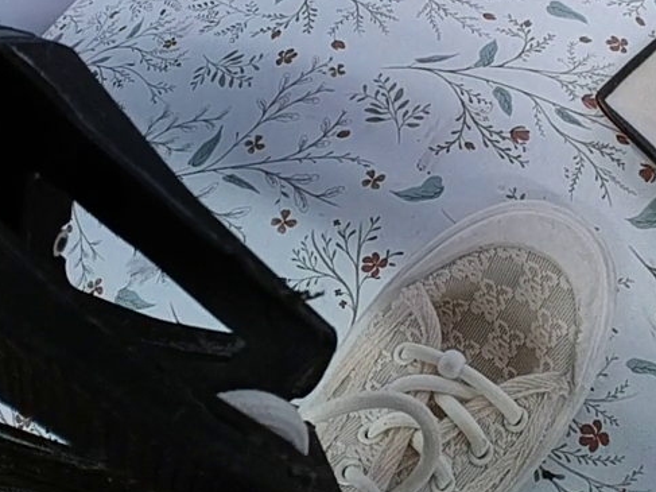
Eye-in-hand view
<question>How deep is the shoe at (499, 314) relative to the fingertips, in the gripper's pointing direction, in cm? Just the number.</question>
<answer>5.9</answer>
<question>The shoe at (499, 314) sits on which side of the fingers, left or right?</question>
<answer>right</answer>
